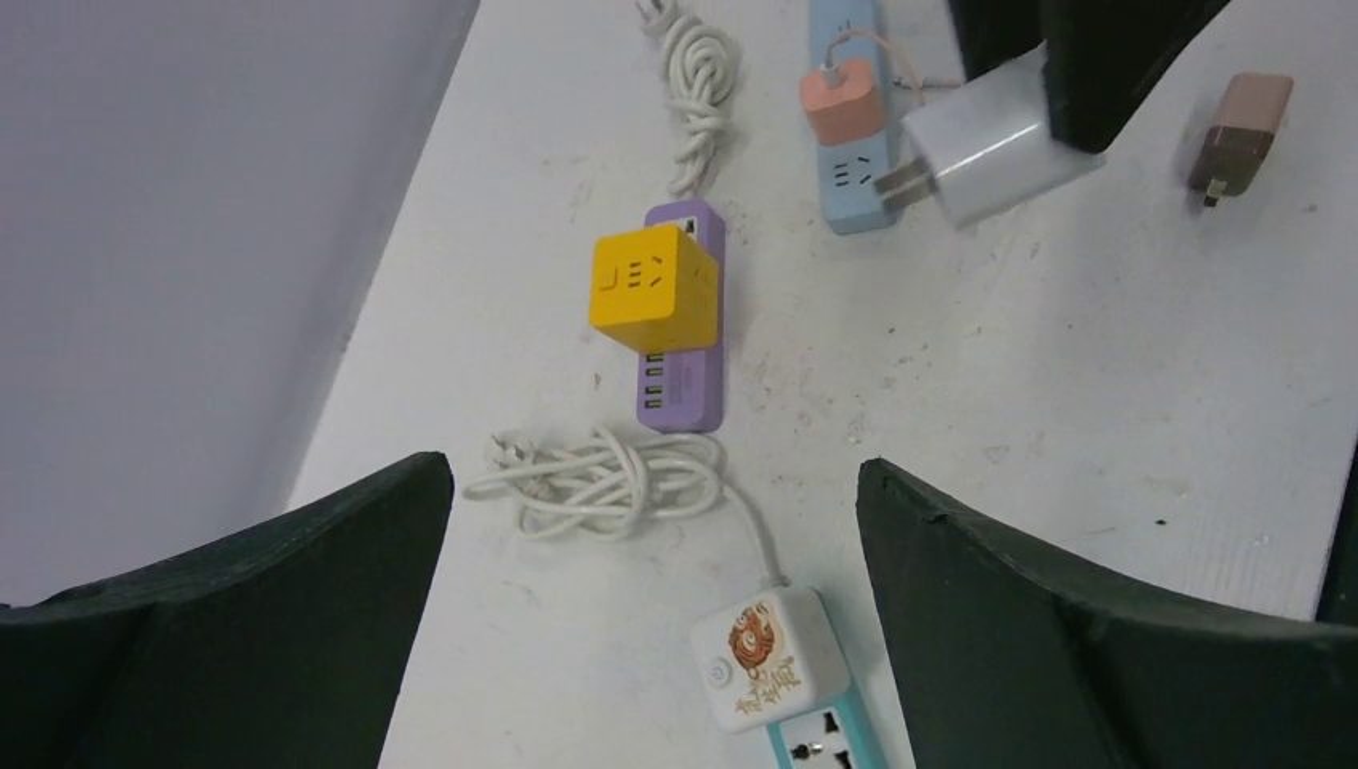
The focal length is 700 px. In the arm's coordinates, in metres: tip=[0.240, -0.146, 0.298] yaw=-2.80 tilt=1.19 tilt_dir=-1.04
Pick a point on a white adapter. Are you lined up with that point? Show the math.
White adapter: pixel (766, 648)
Where the gripper would land if lowered vertically: (879, 540)
Offset right in the picture ≈ -0.041 m
Offset up in the picture ≈ -0.055 m
Picture right, in the arm's axes = (cos(yaw), sin(yaw)) = (cos(-2.80), sin(-2.80)) = (-0.942, -0.335)
Picture up, in the arm's axes = (-sin(yaw), cos(yaw)) = (0.335, -0.942)
Move = offset right × picture right + offset up × picture up = -0.041 × (-0.942, -0.335) + (-0.055) × (0.335, -0.942) = (0.020, 0.066) m
Target = tip + move = (0.240, -0.146) + (0.020, 0.066) = (0.260, -0.080) m
Length of the move = √(0.020² + 0.066²) = 0.069 m
Lined up (within 0.02 m)? 0.069 ≥ 0.02, so no
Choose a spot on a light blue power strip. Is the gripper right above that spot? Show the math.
Light blue power strip: pixel (851, 164)
Where the gripper would land if lowered vertically: (879, 540)
Offset right in the picture ≈ 0.002 m
Offset up in the picture ≈ 0.231 m
Picture right, in the arm's axes = (cos(yaw), sin(yaw)) = (cos(-2.80), sin(-2.80)) = (-0.942, -0.335)
Picture up, in the arm's axes = (-sin(yaw), cos(yaw)) = (0.335, -0.942)
Move = offset right × picture right + offset up × picture up = 0.002 × (-0.942, -0.335) + 0.231 × (0.335, -0.942) = (0.076, -0.218) m
Target = tip + move = (0.240, -0.146) + (0.076, -0.218) = (0.316, -0.364) m
Length of the move = √(0.076² + (-0.218)²) = 0.231 m
Lined up (within 0.02 m)? 0.231 ≥ 0.02, so no
